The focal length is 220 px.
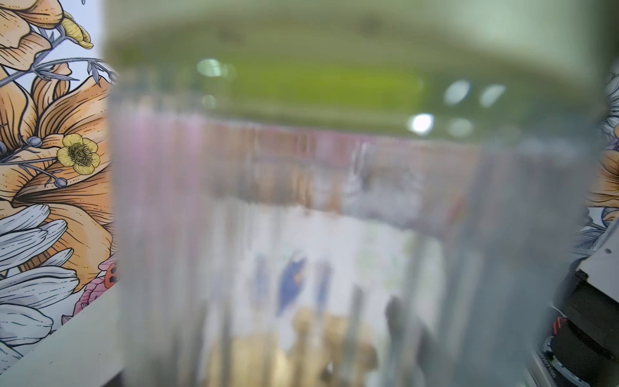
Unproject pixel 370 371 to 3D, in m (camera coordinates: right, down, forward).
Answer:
(0.019, 0.048, 0.060)

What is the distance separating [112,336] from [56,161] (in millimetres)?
280

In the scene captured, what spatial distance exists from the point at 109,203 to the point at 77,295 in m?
0.16

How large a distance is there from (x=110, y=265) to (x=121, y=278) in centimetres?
5.4

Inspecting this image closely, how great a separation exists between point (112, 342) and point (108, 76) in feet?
1.42

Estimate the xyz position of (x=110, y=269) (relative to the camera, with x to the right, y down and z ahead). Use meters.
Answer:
(-0.394, 0.159, 0.445)

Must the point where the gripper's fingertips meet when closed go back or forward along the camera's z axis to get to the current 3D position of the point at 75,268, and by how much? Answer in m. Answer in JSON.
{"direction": "forward", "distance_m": 0.292}

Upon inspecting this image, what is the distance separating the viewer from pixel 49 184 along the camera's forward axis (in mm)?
342

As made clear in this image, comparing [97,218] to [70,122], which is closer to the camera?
[70,122]

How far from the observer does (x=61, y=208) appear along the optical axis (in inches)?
14.17

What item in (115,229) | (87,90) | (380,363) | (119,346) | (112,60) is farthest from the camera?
(115,229)

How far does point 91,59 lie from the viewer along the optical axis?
14.85 inches

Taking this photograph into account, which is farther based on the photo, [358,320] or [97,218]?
[97,218]

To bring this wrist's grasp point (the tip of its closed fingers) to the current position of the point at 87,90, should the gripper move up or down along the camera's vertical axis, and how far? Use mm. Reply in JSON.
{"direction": "up", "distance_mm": 208}

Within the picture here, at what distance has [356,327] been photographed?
0.07 m

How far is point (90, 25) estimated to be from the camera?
1.219 feet

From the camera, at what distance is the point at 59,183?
353mm

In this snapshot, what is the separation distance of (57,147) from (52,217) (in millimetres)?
107

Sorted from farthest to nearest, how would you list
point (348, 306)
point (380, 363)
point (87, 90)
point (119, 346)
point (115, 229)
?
point (115, 229) → point (87, 90) → point (119, 346) → point (348, 306) → point (380, 363)

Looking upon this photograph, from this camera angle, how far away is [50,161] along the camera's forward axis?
0.34m

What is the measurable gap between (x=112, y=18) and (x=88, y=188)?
0.942 feet

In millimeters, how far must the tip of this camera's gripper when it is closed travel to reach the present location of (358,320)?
27

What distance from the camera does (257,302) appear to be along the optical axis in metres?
0.36

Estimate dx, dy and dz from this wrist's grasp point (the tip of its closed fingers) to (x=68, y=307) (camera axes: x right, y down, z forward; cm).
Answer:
(-41.4, 14.9, 28.7)

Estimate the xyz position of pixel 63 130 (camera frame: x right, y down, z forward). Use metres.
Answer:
(-0.389, -0.087, 0.352)

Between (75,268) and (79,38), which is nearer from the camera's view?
(79,38)

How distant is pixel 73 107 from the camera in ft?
1.18
